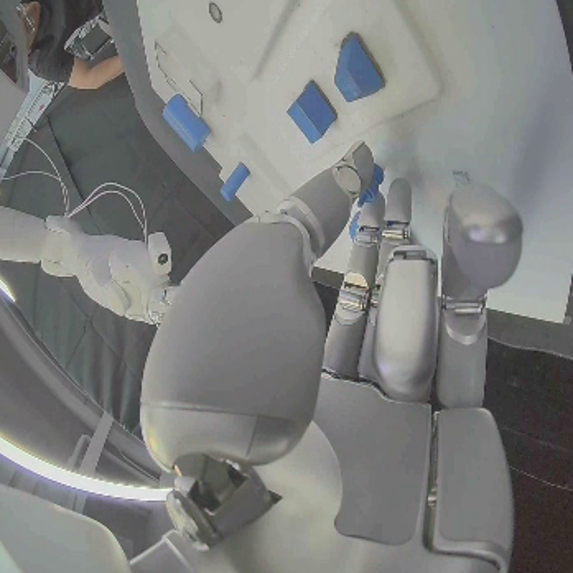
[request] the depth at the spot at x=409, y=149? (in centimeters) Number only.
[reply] 10.2
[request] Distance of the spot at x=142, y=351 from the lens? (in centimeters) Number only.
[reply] 119.2
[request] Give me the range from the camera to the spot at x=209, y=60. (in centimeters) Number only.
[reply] 14.4
